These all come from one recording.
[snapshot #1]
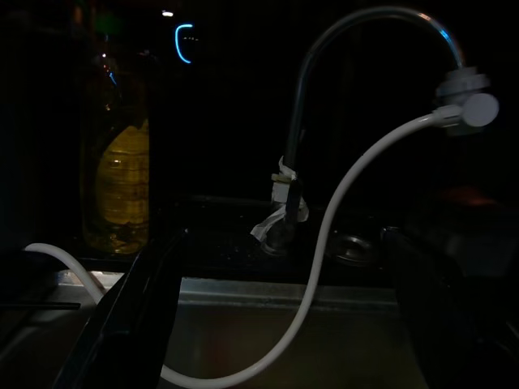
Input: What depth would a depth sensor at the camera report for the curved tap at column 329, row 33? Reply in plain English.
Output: It's 32.0 cm away.
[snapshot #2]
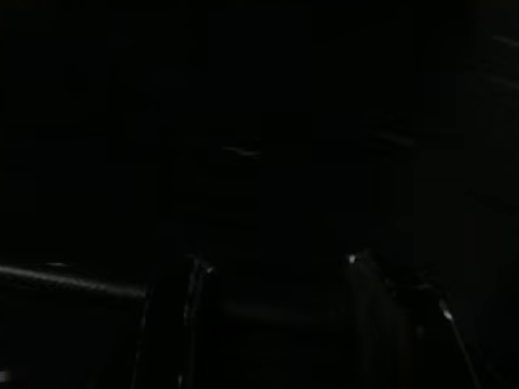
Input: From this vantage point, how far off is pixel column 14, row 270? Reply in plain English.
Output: It's about 11.4 cm away.
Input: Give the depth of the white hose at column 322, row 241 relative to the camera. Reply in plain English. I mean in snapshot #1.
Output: Around 36.1 cm.
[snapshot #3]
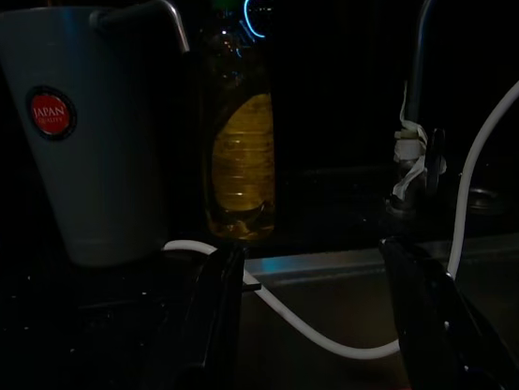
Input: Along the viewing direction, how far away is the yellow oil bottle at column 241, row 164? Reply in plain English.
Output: 42.0 cm, roughly.
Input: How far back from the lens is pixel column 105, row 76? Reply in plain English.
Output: Roughly 32.3 cm from the viewpoint.
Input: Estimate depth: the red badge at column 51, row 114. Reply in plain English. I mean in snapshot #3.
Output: 32.0 cm, roughly.
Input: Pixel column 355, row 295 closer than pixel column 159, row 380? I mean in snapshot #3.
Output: no
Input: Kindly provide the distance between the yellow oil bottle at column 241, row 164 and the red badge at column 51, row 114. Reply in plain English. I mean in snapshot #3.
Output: Somewhere around 18.4 cm.
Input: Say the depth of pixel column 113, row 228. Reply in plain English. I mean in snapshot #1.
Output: Roughly 38.5 cm.
